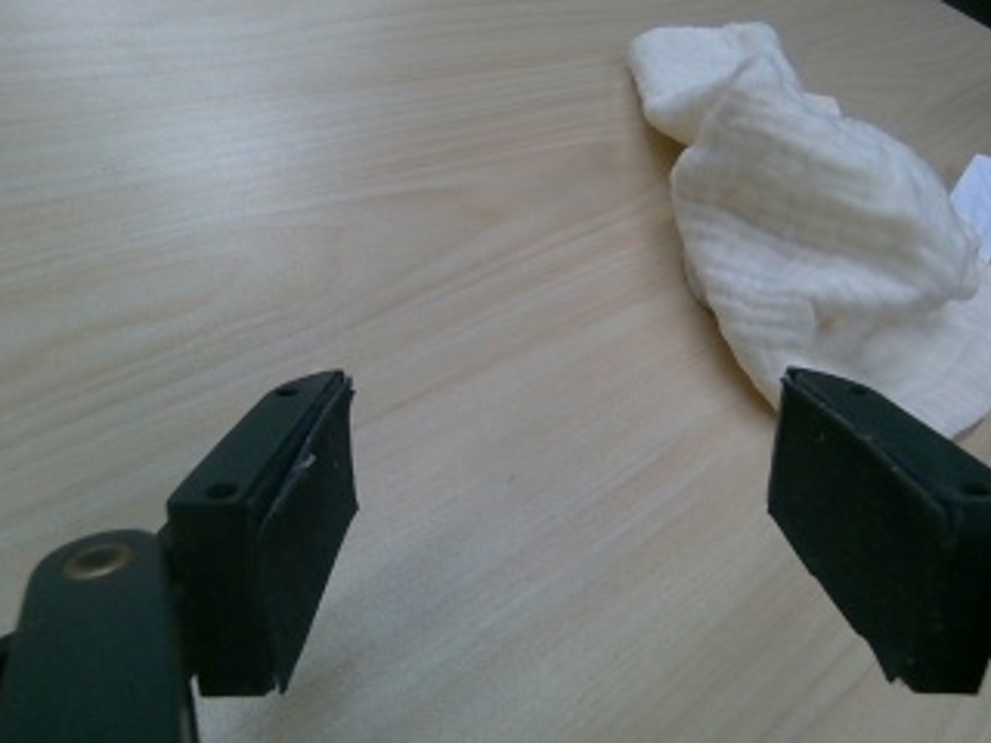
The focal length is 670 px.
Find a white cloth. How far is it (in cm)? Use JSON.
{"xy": [837, 273], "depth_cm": 20.7}
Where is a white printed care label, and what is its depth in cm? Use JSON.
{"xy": [989, 196], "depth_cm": 31.0}
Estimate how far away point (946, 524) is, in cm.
6.6
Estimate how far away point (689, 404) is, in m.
0.192
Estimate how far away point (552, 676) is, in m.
0.137
